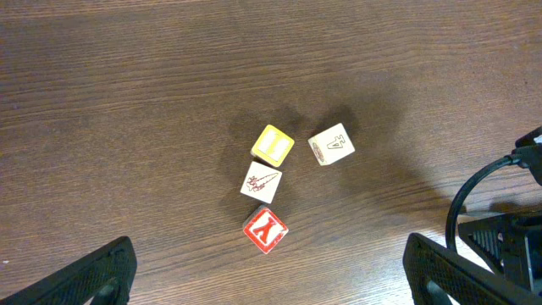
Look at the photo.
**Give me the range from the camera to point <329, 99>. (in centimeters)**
Approx. 29.6 centimeters.

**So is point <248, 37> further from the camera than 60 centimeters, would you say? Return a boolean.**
False

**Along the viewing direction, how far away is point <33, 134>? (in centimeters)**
Approx. 26.0 centimeters.

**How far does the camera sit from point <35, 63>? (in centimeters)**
Approx. 26.6 centimeters.

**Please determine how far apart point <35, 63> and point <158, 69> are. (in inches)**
Approx. 4.6 inches.

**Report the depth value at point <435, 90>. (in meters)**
Approx. 0.312 meters.

